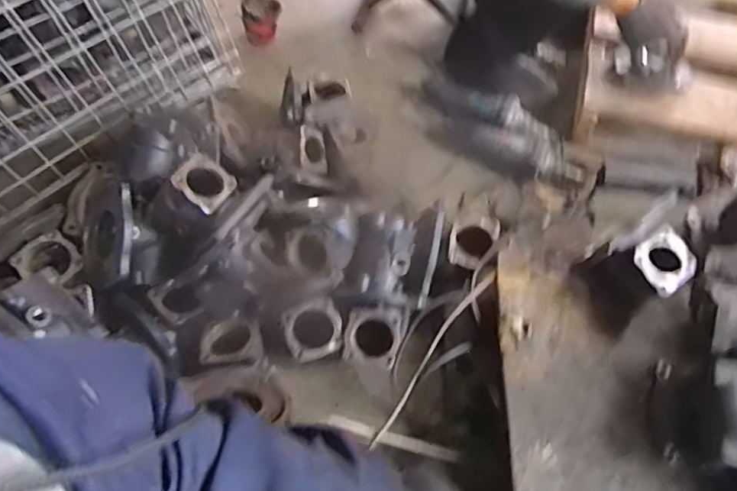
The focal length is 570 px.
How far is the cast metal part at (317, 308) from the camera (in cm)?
83.5
